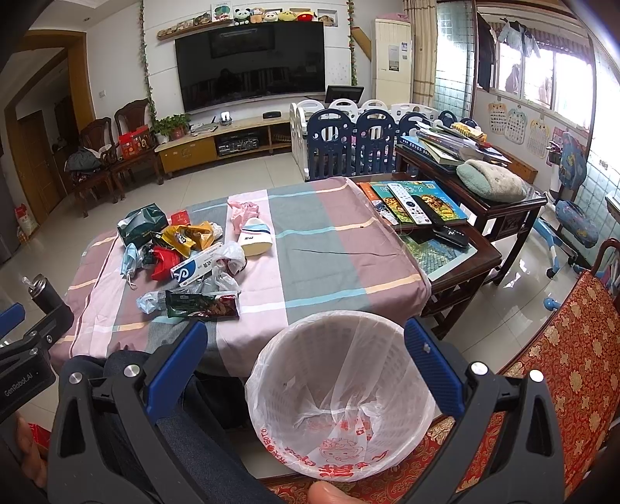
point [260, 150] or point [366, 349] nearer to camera point [366, 349]
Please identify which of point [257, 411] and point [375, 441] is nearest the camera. point [257, 411]
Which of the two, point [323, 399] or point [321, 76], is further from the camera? point [321, 76]
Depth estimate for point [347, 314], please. 39.8 cm
